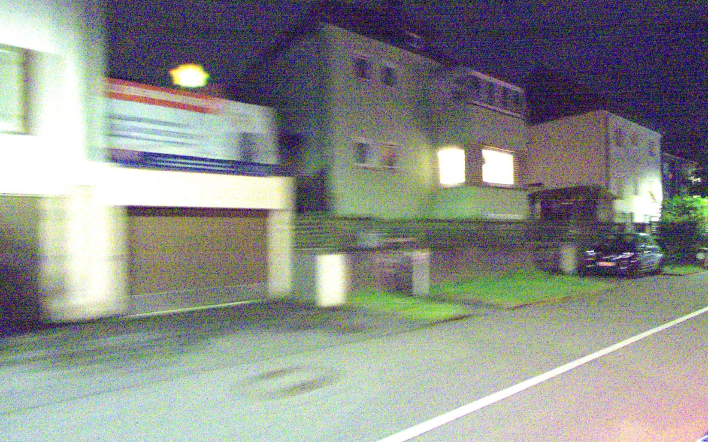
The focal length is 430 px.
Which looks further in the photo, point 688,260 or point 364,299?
point 688,260

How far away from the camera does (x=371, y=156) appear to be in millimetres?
14461

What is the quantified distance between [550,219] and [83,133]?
18386mm

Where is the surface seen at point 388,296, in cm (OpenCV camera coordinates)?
(70, 147, 853)

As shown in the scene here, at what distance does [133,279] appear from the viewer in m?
8.43

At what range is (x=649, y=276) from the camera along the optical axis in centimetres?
1399

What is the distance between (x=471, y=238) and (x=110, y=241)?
8.55 meters

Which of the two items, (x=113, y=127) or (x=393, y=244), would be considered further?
(x=393, y=244)

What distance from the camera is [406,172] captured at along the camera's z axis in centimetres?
1531

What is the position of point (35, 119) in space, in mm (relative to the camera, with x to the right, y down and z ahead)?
(-5372, -1648, 7429)

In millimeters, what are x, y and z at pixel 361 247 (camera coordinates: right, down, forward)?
(165, 543, 9184)

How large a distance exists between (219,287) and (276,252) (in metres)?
1.56

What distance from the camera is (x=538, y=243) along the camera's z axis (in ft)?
53.7

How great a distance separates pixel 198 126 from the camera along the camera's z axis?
9.28 m

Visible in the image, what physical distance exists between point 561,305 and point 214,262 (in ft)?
24.2

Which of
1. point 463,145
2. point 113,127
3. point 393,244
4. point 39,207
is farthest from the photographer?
point 463,145

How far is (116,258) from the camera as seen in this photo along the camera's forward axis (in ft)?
27.2

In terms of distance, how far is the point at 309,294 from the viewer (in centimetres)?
952

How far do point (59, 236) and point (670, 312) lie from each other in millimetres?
10968

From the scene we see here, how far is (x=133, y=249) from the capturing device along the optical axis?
8.47 meters

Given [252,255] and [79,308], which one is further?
[252,255]

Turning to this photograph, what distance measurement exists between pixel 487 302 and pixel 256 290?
519 cm

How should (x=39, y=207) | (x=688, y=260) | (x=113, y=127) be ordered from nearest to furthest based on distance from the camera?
(x=39, y=207)
(x=113, y=127)
(x=688, y=260)
